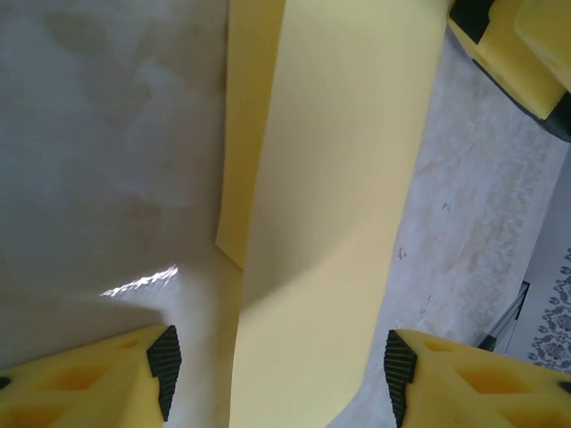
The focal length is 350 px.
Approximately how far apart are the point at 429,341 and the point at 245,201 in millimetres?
57

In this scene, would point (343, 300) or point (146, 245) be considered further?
point (343, 300)

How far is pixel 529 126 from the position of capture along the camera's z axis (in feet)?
1.000

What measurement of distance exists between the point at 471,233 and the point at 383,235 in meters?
0.157

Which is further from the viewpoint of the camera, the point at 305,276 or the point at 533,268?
the point at 533,268

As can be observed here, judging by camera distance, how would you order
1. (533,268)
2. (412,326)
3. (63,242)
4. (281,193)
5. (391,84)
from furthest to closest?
(533,268) > (412,326) > (391,84) > (281,193) > (63,242)

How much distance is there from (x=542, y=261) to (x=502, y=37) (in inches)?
25.00

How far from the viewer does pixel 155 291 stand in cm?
8.8

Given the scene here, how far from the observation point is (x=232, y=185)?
9.4cm

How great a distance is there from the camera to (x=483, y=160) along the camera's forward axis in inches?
9.56

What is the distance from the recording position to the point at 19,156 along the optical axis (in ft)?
0.200

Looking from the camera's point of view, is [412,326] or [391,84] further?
[412,326]

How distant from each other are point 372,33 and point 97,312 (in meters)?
0.114

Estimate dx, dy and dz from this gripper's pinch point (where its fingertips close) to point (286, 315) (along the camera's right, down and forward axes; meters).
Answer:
(0.002, -0.002, 0.023)

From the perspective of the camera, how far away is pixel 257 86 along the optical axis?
0.291 ft

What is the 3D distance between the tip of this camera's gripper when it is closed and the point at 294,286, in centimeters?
2.4

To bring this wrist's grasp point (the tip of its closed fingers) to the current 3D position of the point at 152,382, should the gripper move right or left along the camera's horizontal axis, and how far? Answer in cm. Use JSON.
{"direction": "left", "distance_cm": 2.9}

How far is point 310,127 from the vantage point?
0.348 ft

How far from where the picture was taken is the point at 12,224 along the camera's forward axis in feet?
0.207

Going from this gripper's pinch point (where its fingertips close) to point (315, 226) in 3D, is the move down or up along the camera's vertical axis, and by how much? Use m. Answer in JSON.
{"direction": "up", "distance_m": 0.031}

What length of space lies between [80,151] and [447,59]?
0.163 meters

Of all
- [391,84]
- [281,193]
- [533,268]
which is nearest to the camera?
[281,193]

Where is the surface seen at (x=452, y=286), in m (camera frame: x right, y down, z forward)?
(0.139, 0.056, 0.279)

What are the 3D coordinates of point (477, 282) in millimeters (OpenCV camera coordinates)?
(193, 64, 340)

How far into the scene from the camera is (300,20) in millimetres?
91

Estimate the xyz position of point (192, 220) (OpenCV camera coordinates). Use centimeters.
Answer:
(-2.2, 0.1, 9.0)
